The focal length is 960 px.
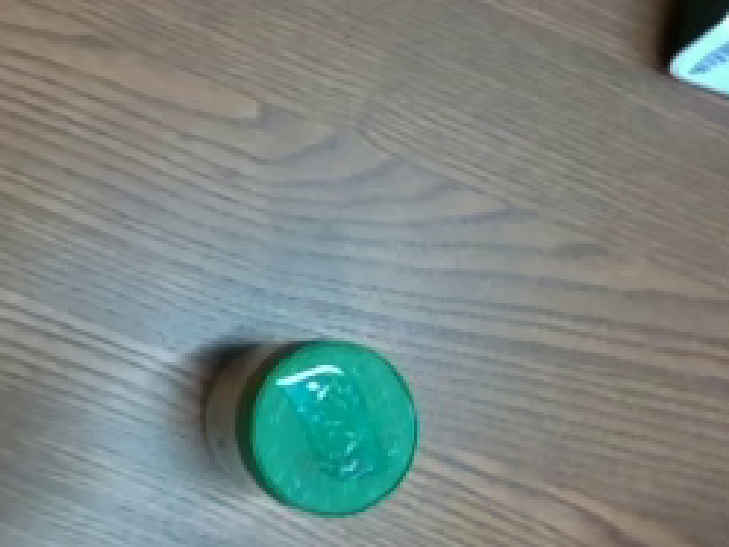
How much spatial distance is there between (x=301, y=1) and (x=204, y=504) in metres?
0.24

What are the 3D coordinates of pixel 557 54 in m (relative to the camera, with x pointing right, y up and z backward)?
(0.090, 0.106, -0.504)

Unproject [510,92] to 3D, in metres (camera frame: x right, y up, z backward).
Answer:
(0.067, 0.087, -0.493)

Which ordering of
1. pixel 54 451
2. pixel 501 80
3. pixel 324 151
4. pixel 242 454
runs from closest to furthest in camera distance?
pixel 242 454 < pixel 54 451 < pixel 324 151 < pixel 501 80

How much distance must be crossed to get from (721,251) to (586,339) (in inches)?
3.45

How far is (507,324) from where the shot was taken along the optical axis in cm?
48.0

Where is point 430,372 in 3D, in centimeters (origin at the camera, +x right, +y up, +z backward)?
(2.9, -4.7, -46.4)

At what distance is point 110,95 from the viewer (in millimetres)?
423

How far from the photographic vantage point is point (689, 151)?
1.721 feet

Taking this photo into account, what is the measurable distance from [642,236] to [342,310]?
160 mm

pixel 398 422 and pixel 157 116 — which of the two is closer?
pixel 398 422

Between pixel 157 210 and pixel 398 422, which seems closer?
pixel 398 422

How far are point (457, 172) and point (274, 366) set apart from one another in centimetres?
17.0

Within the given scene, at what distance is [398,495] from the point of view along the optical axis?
452 mm

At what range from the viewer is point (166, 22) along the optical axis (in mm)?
436

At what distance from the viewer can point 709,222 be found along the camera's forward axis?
20.66 inches

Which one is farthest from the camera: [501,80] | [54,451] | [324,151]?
[501,80]

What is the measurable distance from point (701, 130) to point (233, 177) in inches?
9.56

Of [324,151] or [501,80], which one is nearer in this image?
[324,151]

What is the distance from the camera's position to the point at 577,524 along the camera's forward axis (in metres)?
0.48

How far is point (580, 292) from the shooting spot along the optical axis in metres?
0.50

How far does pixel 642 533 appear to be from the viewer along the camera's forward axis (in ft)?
1.62

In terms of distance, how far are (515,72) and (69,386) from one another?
10.37 inches
